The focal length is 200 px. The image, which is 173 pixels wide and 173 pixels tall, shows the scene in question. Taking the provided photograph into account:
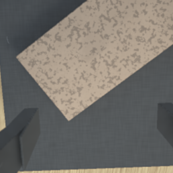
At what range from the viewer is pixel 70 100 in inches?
10.16

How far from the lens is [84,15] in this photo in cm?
23.4

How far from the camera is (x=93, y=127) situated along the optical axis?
0.978 ft

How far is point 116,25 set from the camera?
238 millimetres

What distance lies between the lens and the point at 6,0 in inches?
10.05

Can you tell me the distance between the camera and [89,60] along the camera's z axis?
0.809 feet

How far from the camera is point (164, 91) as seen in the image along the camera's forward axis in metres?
0.288

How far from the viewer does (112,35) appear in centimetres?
24.0
